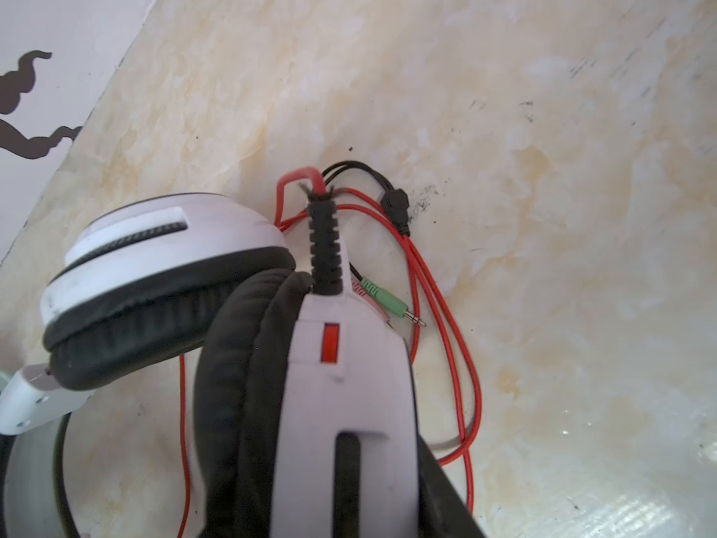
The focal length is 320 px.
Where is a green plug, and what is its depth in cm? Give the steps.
Position in the image: (385, 298)
Opposite edges: (361, 283), (425, 326)
Size in the image = sqrt((425 - 361)**2 + (326 - 283)**2) = 77 px
True size ~ 4.6 cm
Distance from the camera = focal length * true size / size in the image = 320 * 4.6 / 77 = 19.1 cm
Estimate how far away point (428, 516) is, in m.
0.07
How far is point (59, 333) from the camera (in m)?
0.10
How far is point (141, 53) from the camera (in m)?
0.38
